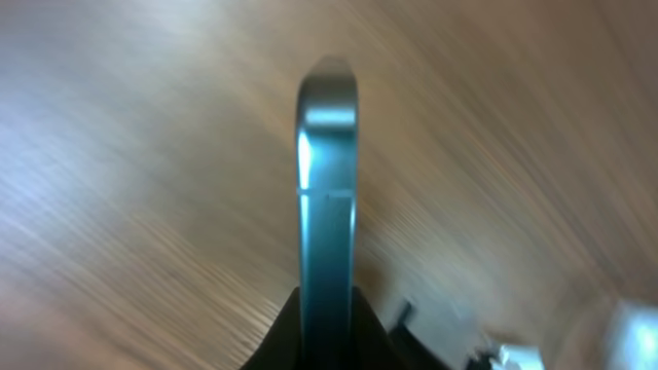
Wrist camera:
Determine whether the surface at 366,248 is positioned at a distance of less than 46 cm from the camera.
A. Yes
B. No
A. Yes
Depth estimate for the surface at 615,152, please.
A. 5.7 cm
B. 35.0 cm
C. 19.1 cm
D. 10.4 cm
B. 35.0 cm
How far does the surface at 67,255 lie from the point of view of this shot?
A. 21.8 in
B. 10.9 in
B. 10.9 in
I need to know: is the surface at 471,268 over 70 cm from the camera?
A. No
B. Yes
A. No
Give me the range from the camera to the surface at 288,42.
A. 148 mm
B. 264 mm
B. 264 mm
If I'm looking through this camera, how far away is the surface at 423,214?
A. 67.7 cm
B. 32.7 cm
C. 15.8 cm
B. 32.7 cm
